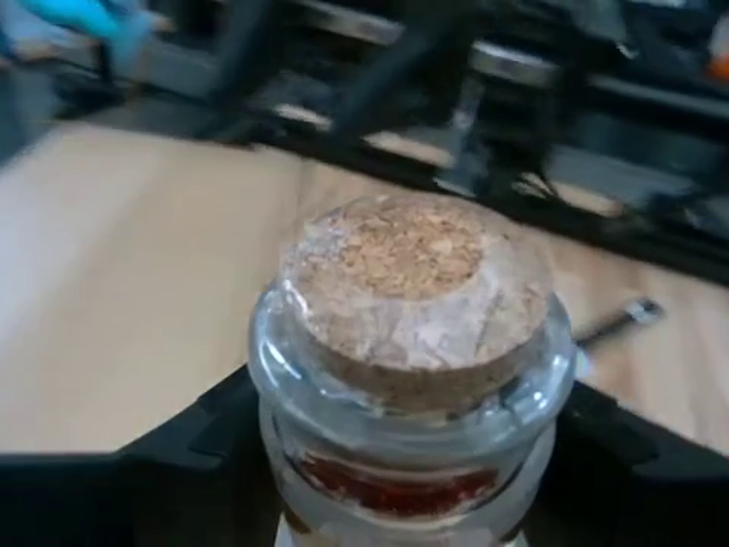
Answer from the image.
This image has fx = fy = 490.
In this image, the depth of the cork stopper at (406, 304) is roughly 6 cm.
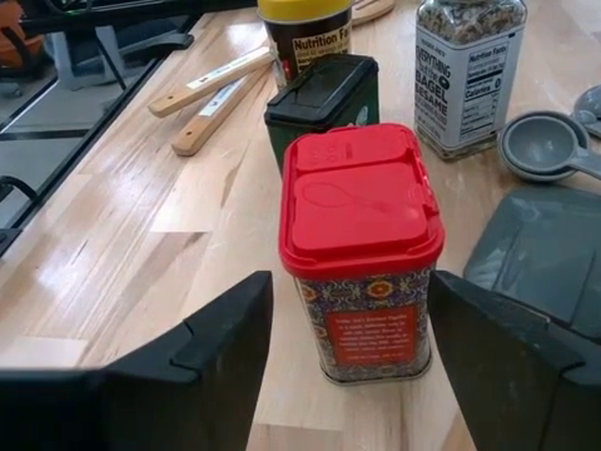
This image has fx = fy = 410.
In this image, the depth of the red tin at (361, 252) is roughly 11 cm.
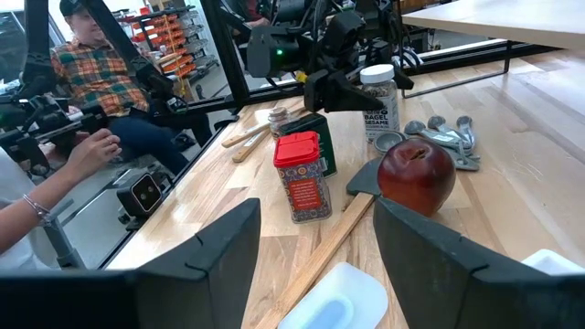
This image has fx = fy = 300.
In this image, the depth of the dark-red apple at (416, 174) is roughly 25 cm.
